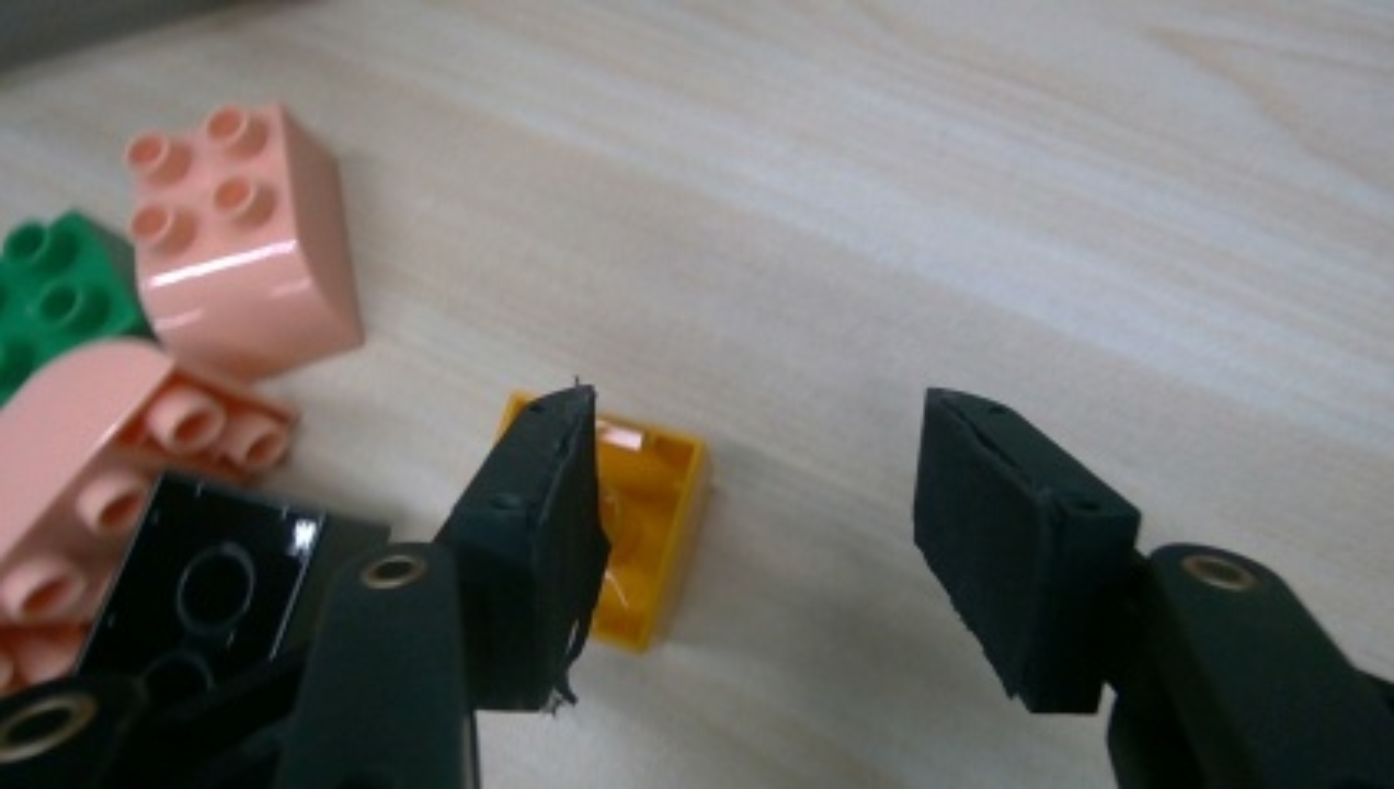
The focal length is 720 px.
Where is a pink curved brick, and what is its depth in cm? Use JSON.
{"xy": [73, 445], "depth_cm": 11.0}
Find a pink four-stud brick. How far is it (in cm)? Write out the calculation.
Pixel: (248, 241)
Opposite edges: (221, 110), (259, 377)
Apparent span = √((259 − 221)² + (377 − 110)²) = 270 px
Actual span ≈ 5.2 cm
Depth = focal length × actual span / apparent span = 720 × 5.2 / 270 = 13.9 cm
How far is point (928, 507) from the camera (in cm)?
9.3
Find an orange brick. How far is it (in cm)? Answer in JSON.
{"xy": [649, 530], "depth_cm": 10.6}
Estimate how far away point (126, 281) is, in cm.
13.4
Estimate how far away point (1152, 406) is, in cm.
12.3
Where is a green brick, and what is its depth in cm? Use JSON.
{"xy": [54, 304], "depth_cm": 12.9}
